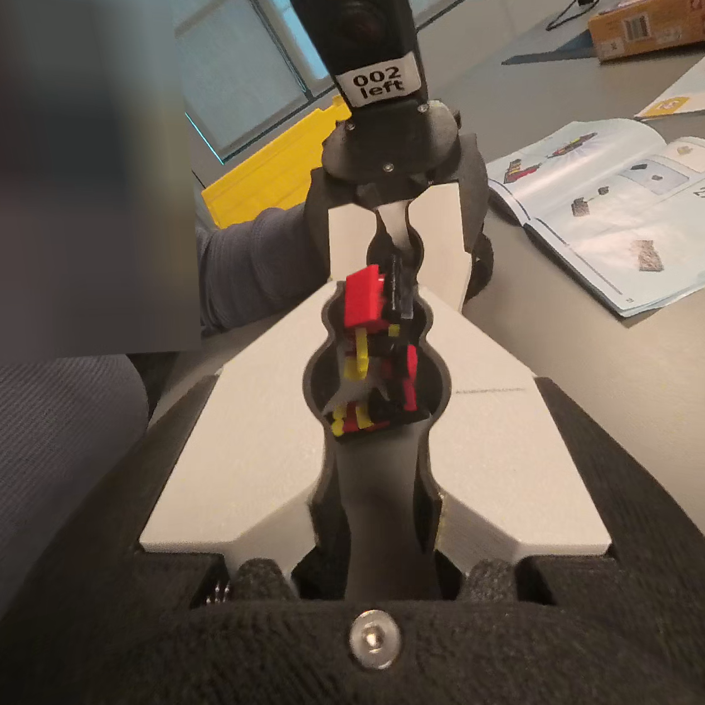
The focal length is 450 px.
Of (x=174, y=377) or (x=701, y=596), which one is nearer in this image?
(x=701, y=596)

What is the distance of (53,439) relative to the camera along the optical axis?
0.31 metres

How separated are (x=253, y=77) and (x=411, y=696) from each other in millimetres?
3259

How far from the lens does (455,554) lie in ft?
0.24

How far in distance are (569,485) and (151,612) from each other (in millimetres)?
62

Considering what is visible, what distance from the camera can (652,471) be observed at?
0.15m

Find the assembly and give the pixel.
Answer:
(374, 361)

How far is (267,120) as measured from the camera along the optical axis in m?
2.86

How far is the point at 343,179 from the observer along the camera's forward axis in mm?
227

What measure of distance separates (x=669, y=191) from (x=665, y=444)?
15.9 centimetres

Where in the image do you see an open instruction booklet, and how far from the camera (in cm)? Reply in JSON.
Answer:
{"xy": [684, 210], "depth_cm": 21.6}

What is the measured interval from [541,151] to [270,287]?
0.858 feet

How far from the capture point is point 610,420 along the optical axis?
6.59 inches

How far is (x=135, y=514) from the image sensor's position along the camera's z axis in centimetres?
7.2

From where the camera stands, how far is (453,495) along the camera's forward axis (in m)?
0.07

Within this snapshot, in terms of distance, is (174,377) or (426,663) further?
(174,377)

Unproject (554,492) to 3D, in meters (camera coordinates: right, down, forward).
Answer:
(0.032, 0.022, 0.070)

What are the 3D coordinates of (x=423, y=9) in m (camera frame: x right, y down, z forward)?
(0.443, -2.106, 2.611)
